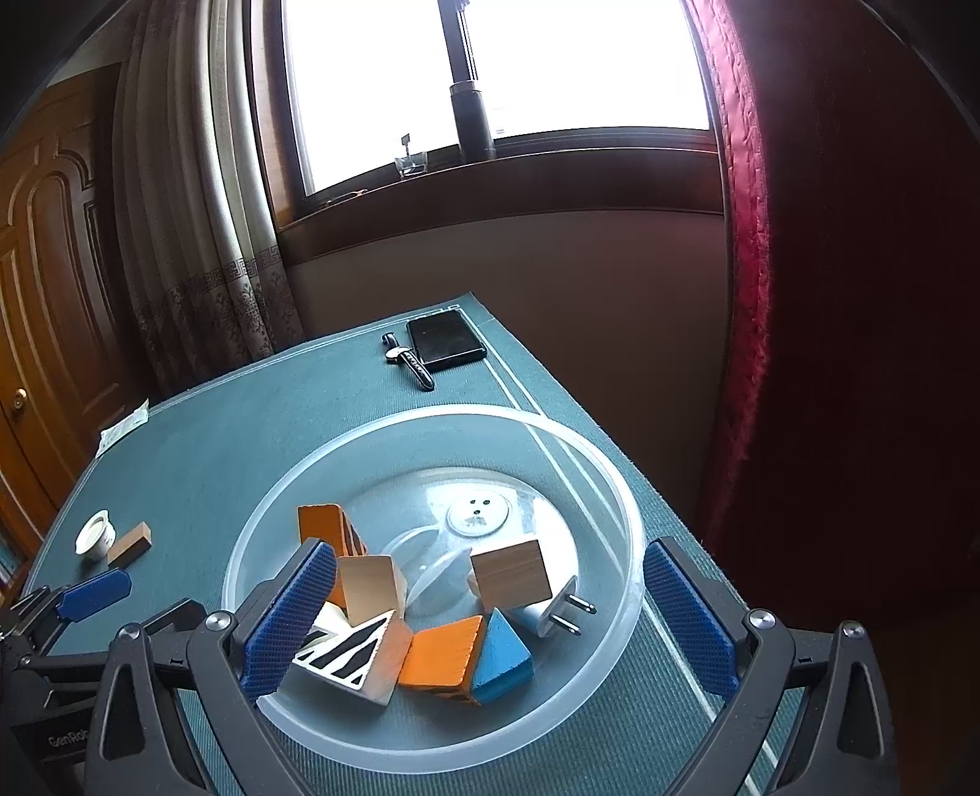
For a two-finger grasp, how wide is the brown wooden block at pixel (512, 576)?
~2.9 centimeters
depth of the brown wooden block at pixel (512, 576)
~15.0 centimeters
